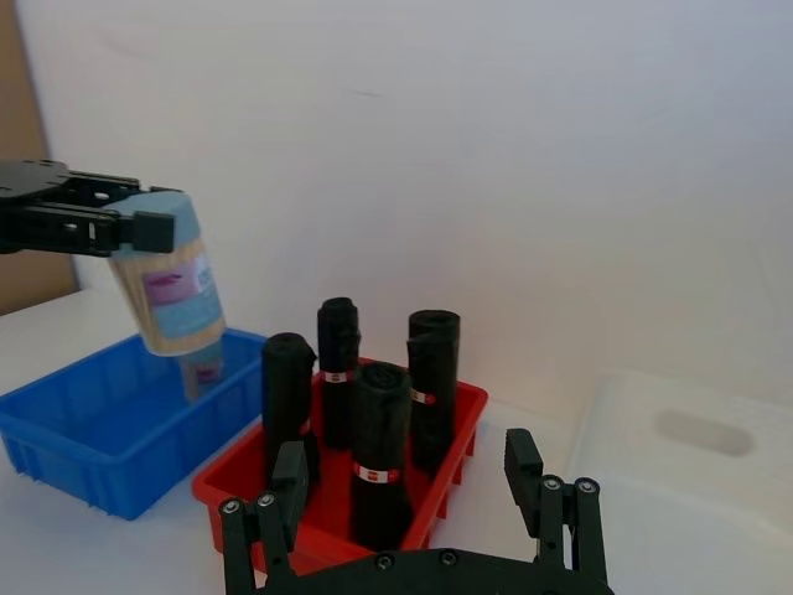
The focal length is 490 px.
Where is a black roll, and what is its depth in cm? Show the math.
Pixel: (381, 515)
Endpoints: (353, 456), (404, 456)
Span in the image = 404 − 353 = 51 px
Physical span ≈ 3.7 cm
Distance = focal length × physical span ÷ span in the image = 490 × 3.7 ÷ 51 = 35.5 cm
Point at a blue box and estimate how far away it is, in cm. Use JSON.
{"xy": [105, 430], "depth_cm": 52.4}
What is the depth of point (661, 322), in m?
0.492
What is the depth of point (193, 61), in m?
0.630
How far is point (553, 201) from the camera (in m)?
0.499
